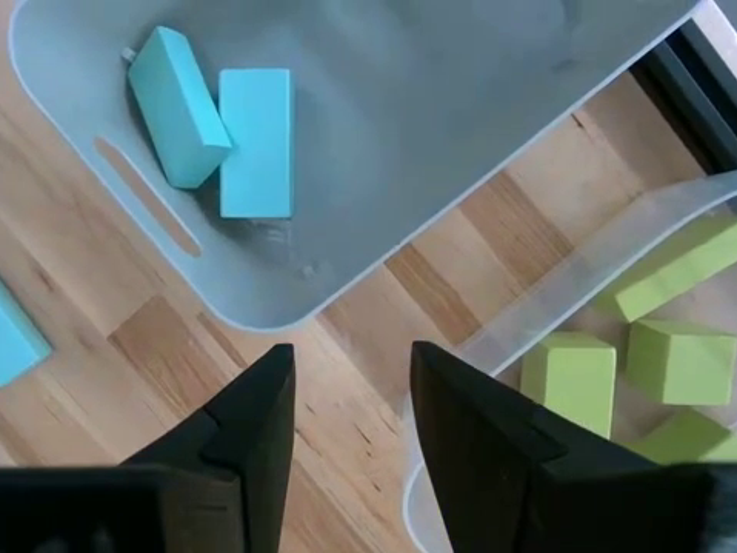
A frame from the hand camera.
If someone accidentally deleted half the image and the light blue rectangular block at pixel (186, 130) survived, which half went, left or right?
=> Right
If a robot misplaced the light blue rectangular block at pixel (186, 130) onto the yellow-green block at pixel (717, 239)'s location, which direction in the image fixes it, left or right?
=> Left
